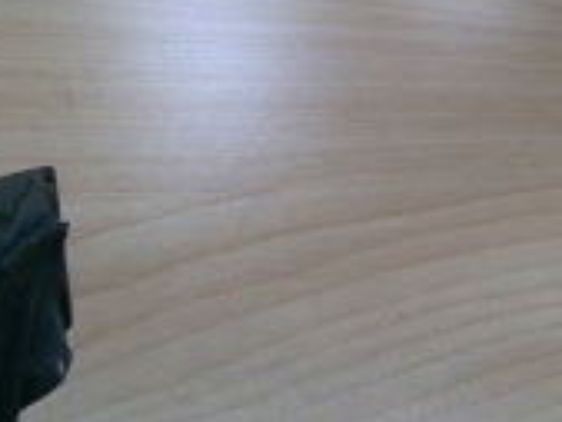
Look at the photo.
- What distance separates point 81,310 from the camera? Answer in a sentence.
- The camera sees point 81,310 at a depth of 14.0 centimeters.
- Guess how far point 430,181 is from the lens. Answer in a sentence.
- Judging by eye, point 430,181 is 18.9 centimeters from the camera.
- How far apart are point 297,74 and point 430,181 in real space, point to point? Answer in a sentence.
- The estimated distance from point 430,181 to point 297,74 is 5.2 centimeters.
